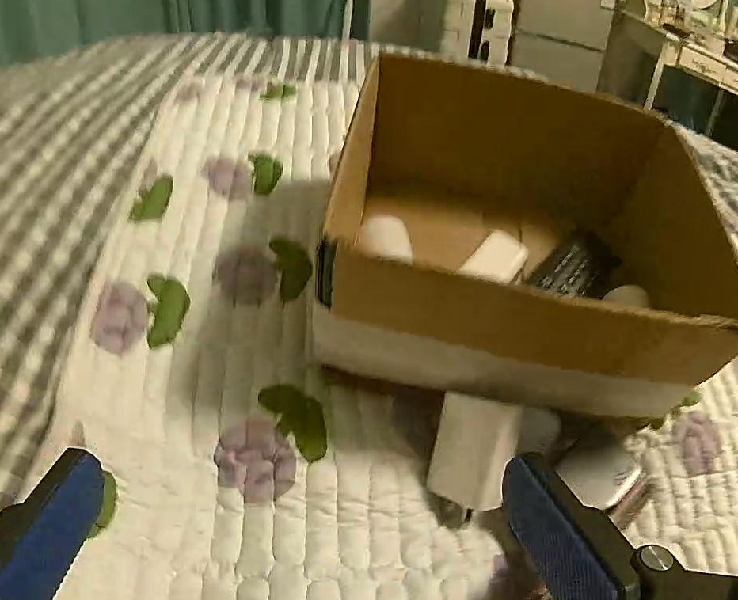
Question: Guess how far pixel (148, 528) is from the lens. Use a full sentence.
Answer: The distance from the camera to pixel (148, 528) comes out to 7.0 inches.

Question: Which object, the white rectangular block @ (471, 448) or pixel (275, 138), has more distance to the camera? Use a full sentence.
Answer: Of the white rectangular block @ (471, 448) and pixel (275, 138), the camera is farther from pixel (275, 138).

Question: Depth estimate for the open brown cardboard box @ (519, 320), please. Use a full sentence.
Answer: The camera is separated from the open brown cardboard box @ (519, 320) by 7.5 inches.

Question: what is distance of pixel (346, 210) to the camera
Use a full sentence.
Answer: Along the camera's viewing axis, pixel (346, 210) is 9.2 inches out.

